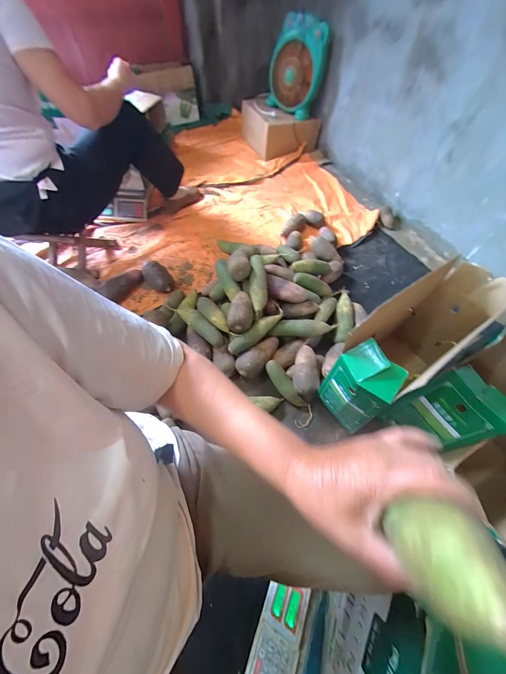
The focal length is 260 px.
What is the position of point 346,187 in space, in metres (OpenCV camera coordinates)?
(0.527, -0.840, 1.437)

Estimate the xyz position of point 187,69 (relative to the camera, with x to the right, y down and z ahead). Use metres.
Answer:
(-0.314, -1.290, 1.231)

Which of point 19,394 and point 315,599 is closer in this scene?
point 19,394

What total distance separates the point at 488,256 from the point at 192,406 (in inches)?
48.42

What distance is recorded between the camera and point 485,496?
674mm

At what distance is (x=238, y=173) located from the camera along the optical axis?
1.338 meters

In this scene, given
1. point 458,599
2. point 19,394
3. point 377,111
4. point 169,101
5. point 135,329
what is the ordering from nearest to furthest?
point 458,599, point 19,394, point 135,329, point 377,111, point 169,101

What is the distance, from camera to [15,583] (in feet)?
0.483

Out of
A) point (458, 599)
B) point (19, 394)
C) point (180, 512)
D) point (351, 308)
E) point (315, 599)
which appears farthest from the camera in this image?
point (351, 308)

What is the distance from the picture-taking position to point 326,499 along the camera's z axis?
205 millimetres

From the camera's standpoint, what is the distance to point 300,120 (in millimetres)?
1378

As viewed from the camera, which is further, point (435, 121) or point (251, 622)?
point (435, 121)

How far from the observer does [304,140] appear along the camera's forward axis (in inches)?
54.83

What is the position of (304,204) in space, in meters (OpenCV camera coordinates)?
(0.257, -0.658, 1.268)

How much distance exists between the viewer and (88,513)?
18.4cm

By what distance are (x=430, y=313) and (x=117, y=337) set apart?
0.754 meters

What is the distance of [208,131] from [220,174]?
433mm

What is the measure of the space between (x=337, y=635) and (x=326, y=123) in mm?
1941

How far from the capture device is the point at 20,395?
15.2 centimetres

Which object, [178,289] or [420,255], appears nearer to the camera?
[178,289]

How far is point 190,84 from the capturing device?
1303mm

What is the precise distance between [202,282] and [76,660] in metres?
0.964

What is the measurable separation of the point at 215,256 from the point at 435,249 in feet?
3.126
